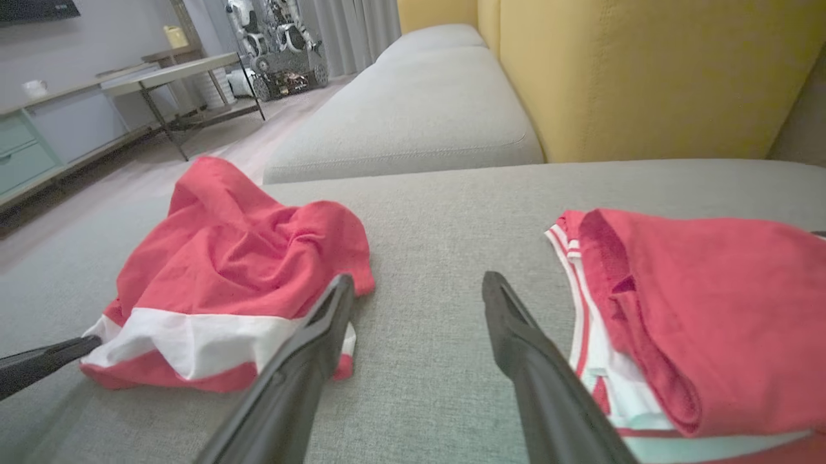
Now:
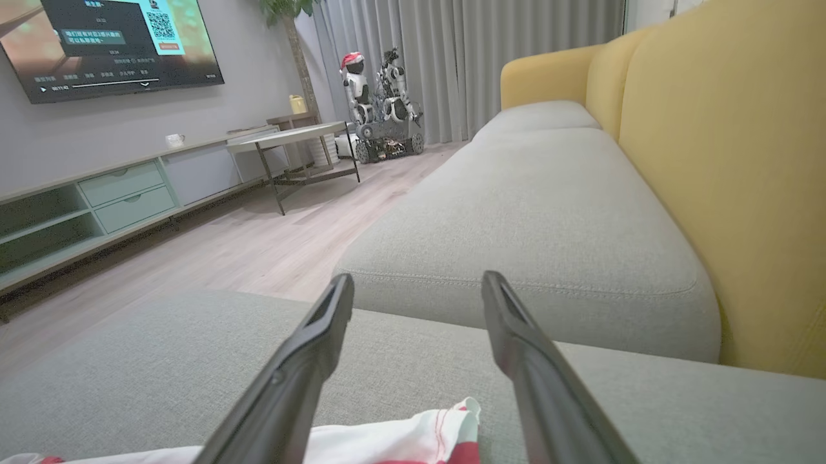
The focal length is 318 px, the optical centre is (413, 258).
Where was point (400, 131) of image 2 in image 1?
[300, 63]
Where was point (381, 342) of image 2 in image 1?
[316, 182]
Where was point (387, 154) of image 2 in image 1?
[290, 89]
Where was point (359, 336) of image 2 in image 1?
[299, 183]
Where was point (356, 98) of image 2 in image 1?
[244, 26]
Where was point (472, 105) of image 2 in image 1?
[372, 32]
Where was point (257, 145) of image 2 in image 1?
[140, 85]
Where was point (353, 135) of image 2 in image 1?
[249, 70]
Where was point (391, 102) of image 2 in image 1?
[285, 29]
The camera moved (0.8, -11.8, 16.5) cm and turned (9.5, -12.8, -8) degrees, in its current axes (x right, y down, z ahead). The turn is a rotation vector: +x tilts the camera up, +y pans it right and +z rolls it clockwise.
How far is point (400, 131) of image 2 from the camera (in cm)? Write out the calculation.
Match in image 1: (300, 63)
Lens distortion: small
With the camera's turn undone = (300, 63) rotated by (-9.5, 12.8, 8) degrees = (402, 128)
Parallax in y = 128 − 131 = -3 px, too small to triangulate
Depth by eye ≈ 317.5 cm
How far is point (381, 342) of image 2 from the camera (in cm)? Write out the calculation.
Match in image 1: (316, 182)
Lens distortion: small
With the camera's turn undone = (316, 182) rotated by (-9.5, 12.8, 8) degrees = (398, 231)
Parallax in y = 231 − 342 = -111 px
Pixels from centre = 231 − 258 = -27 px
Depth = (focal length × move down − pixels from centre × move ahead) / parallax = (318 × (-11.8) − (-27) × 16.5) / (-111) = (-3752.4 − (-445.5)) / (-111) = -3306.9 / (-111) = 29.8 cm
